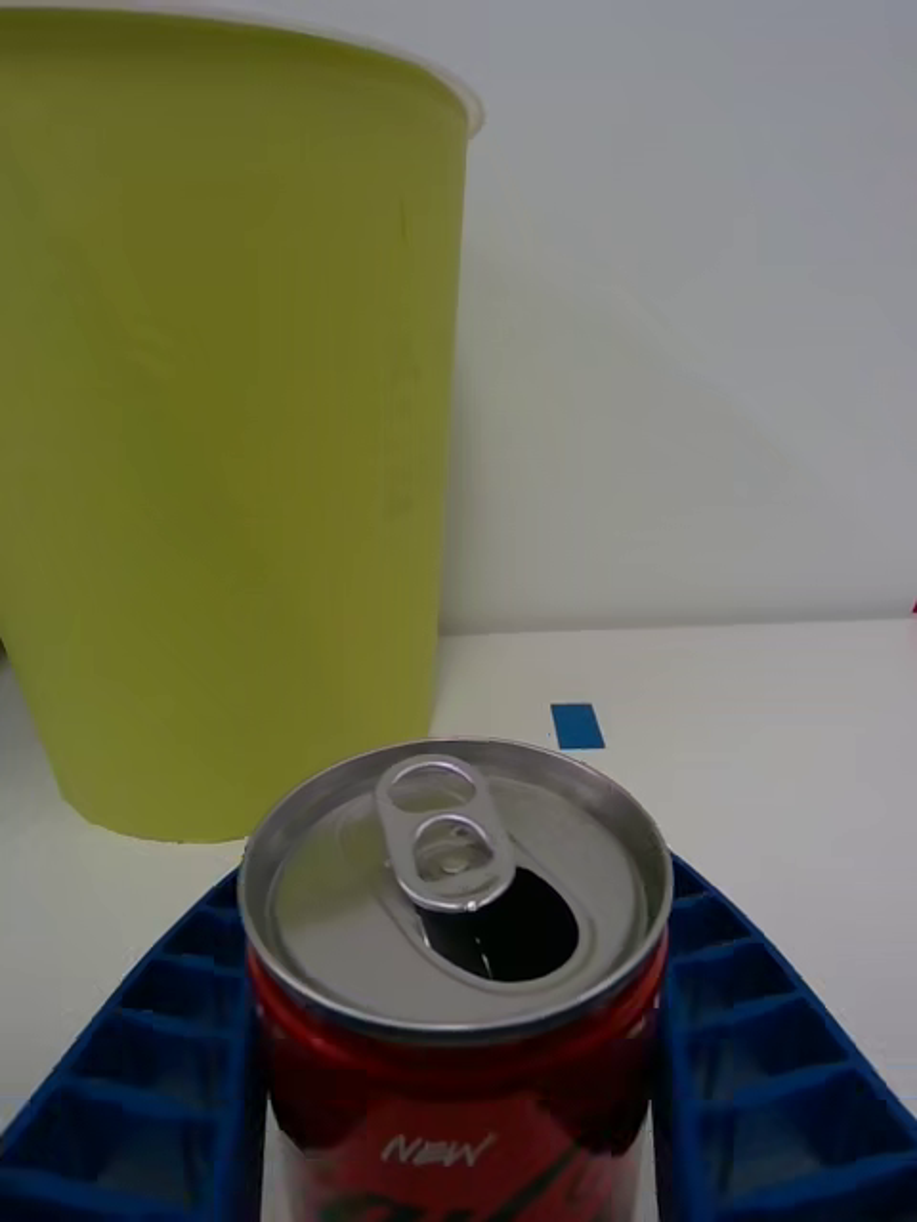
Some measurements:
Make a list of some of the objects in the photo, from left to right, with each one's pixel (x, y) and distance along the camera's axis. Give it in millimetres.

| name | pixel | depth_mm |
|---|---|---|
| yellow-green plastic bin | [230, 251] | 181 |
| blue tape piece | [575, 726] | 324 |

